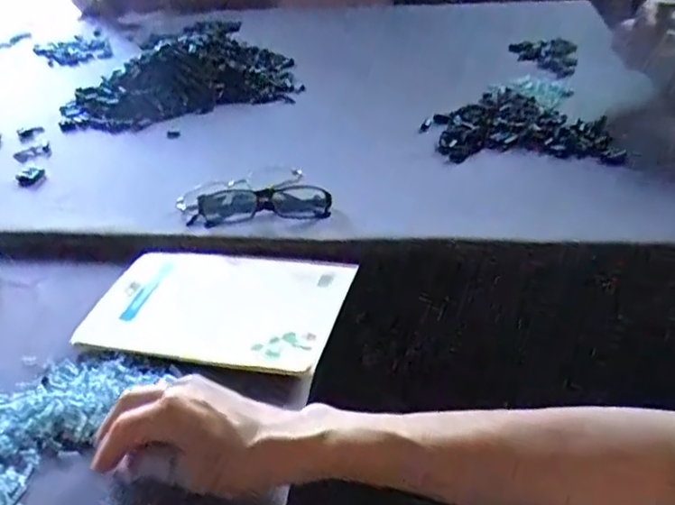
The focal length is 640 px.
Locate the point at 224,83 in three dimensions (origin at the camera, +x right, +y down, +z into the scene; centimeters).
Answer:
(-17.4, -26.0, 98.0)

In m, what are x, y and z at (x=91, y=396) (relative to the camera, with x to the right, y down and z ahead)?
(-0.181, 0.106, 0.470)

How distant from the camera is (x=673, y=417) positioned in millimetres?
339

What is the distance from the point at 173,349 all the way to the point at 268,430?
0.524 feet

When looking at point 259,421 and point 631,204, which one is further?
point 631,204

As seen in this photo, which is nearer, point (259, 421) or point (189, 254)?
point (259, 421)

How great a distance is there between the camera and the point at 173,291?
1.850 ft

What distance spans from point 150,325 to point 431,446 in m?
0.276

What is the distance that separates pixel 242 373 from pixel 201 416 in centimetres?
12.5

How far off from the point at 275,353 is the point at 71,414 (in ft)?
0.500

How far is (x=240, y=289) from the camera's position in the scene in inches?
22.29

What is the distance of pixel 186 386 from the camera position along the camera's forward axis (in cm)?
38.7

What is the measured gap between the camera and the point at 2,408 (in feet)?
1.536

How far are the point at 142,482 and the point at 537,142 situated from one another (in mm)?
563

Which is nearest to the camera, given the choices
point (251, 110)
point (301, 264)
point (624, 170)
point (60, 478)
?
point (60, 478)

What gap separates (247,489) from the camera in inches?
14.58

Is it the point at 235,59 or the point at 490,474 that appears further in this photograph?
the point at 235,59

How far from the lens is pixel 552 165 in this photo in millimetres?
726

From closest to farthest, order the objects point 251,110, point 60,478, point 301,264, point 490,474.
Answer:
point 490,474 < point 60,478 < point 301,264 < point 251,110

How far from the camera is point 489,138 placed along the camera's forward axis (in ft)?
2.438

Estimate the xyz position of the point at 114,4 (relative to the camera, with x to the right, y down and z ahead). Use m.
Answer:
(-0.506, -0.562, 1.443)

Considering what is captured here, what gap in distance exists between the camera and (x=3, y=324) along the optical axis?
570 mm

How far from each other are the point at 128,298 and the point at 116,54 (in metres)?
0.807
